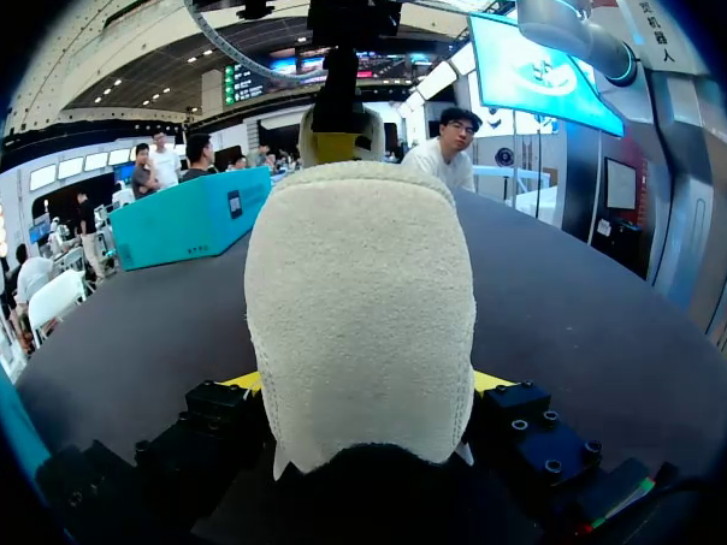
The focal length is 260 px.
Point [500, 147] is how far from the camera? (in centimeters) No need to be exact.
336 centimeters

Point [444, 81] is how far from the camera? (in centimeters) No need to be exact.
424 centimeters

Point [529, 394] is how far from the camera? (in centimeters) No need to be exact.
6 centimeters

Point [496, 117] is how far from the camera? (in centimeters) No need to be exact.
324 centimeters

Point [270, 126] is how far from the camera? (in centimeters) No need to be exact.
544 centimeters

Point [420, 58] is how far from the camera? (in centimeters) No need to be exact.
417 centimeters

